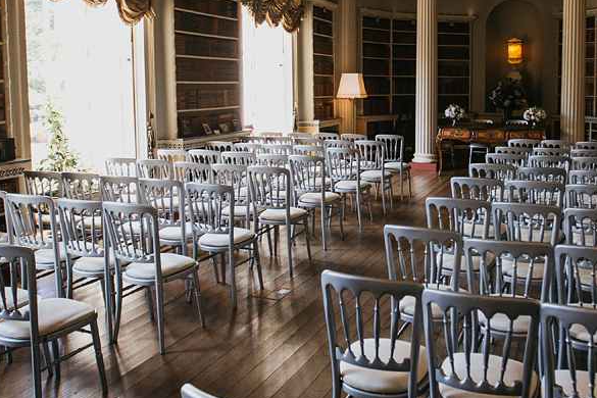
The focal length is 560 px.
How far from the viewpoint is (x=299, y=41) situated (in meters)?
10.3

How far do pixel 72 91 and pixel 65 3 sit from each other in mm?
939

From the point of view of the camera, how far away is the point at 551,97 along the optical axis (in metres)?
13.0

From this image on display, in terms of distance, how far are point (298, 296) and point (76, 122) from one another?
135 inches

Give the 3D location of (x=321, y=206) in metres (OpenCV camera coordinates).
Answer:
(0.26, 0.05, 5.68)

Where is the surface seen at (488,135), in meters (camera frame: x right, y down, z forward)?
(3.47, -1.17, 9.78)

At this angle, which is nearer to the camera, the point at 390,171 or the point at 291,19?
the point at 390,171

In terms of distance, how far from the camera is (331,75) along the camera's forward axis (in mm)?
11270

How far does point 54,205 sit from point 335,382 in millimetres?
2117

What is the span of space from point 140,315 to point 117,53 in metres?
3.80

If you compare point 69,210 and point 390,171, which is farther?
point 390,171

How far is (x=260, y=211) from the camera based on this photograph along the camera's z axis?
210 inches

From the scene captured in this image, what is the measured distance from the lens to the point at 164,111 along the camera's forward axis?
7.36 meters

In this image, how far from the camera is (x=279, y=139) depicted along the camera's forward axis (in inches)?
328

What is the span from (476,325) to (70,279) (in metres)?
2.76

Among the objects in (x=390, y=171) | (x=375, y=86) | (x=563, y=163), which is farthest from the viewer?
(x=375, y=86)

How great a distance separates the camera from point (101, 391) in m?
3.32

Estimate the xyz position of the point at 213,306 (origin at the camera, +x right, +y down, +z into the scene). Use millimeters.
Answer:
(-597, 770, 4440)

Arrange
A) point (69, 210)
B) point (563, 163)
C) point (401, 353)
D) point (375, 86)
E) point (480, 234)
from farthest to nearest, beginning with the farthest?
point (375, 86) → point (563, 163) → point (480, 234) → point (69, 210) → point (401, 353)

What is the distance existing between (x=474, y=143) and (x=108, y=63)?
6.39 metres

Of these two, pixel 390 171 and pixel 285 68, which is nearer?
pixel 390 171

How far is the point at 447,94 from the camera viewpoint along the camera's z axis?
13.6 metres

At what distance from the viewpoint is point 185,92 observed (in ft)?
25.0
